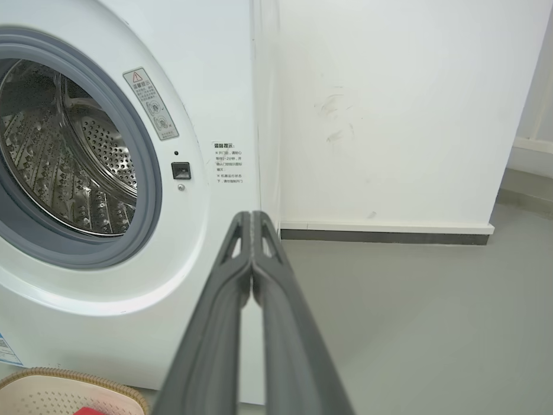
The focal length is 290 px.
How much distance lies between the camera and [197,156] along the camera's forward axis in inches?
13.59

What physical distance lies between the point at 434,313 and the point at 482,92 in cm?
59.8

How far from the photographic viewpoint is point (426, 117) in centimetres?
85.9

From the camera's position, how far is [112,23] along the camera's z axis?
280 millimetres

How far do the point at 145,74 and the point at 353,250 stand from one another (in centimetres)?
86.5

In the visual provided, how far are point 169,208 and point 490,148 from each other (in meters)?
0.92

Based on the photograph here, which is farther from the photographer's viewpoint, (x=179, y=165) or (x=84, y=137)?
(x=84, y=137)

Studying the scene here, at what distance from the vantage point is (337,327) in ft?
2.42

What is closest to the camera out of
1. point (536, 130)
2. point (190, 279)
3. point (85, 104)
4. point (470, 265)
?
point (190, 279)

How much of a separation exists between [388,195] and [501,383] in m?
0.55

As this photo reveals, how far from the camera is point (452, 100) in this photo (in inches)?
32.83

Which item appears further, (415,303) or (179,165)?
(415,303)

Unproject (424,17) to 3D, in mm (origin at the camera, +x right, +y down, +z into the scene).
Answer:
(372, -477, 749)

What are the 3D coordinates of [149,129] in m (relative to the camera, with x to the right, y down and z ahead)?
(-0.151, -0.094, 0.335)

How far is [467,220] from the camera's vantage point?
0.99 metres

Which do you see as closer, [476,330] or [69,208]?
[69,208]

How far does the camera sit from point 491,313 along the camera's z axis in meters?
0.77

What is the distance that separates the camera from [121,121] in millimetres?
329

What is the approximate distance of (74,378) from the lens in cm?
45.2

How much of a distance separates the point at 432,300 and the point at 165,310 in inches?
27.29

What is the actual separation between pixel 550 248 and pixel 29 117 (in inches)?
59.28

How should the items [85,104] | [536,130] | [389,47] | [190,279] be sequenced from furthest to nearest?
[536,130], [389,47], [85,104], [190,279]

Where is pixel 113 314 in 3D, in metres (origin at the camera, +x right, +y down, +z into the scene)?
(-0.272, 0.178, 0.463)
